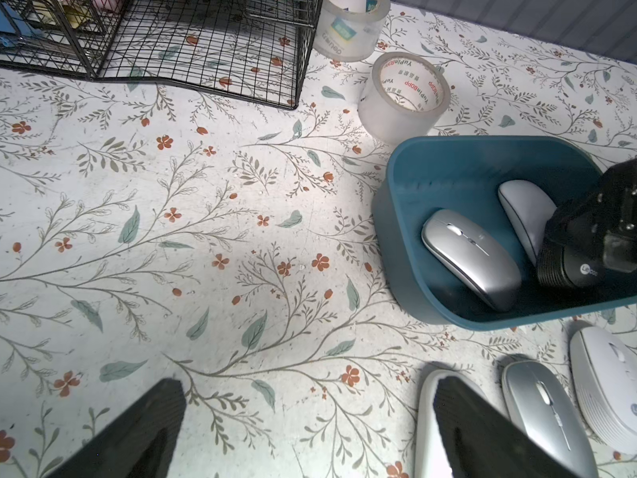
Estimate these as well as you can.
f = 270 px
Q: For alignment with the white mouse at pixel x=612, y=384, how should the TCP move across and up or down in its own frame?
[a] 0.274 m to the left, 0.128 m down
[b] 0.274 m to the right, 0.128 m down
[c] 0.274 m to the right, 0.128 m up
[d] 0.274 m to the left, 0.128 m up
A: b
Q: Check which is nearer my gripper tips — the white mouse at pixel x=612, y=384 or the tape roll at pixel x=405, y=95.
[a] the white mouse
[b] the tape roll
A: a
